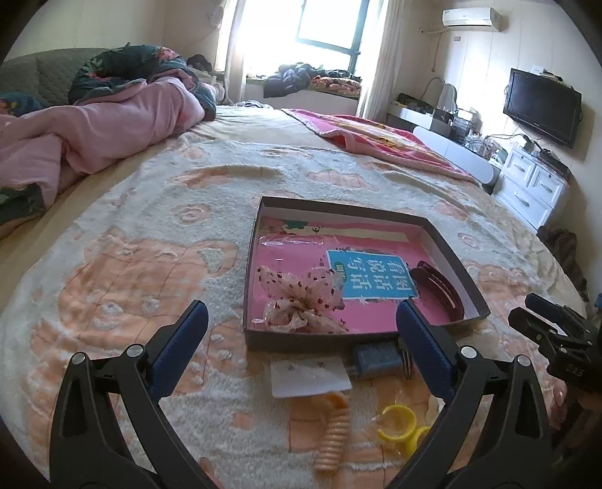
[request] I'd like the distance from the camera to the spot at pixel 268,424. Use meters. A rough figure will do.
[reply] 0.14 meters
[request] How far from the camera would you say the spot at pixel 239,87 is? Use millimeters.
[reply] 2061 millimeters
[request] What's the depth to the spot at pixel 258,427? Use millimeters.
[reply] 134 millimeters
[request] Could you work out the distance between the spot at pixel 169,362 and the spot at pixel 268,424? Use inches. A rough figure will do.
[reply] 5 inches
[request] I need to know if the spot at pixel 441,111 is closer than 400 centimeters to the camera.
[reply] yep
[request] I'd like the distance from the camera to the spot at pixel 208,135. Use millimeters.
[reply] 713 millimeters
